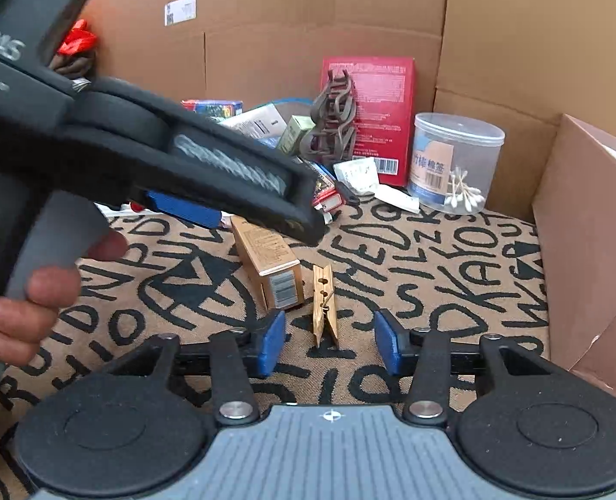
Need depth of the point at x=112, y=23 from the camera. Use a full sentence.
From where the picture was taken, the point at x=112, y=23 is about 17.8 in away.
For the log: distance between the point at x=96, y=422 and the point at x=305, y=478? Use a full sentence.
Measured point to point, the point at x=96, y=422 and the point at x=305, y=478 are 1.6 in apart.
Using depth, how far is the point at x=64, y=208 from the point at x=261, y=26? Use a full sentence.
The actual distance between the point at x=64, y=208 and the point at x=261, y=26 is close to 15.1 in.
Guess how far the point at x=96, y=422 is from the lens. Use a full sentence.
Relative to the camera, the point at x=96, y=422 sits at a depth of 1.8 in.
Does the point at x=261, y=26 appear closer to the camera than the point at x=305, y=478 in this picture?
No
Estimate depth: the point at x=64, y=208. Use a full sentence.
From where the picture was taken, the point at x=64, y=208 is about 3.6 in away.
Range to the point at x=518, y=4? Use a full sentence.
From the viewpoint of this photo, the point at x=518, y=4 is 8.0 in away.
